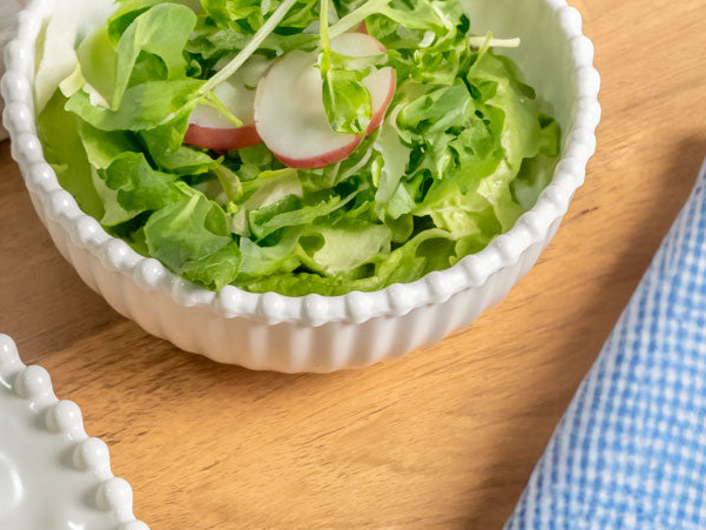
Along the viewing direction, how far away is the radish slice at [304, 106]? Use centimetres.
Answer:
Approximately 57.4 centimetres.
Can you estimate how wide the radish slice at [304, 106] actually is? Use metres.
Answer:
About 0.039 metres.
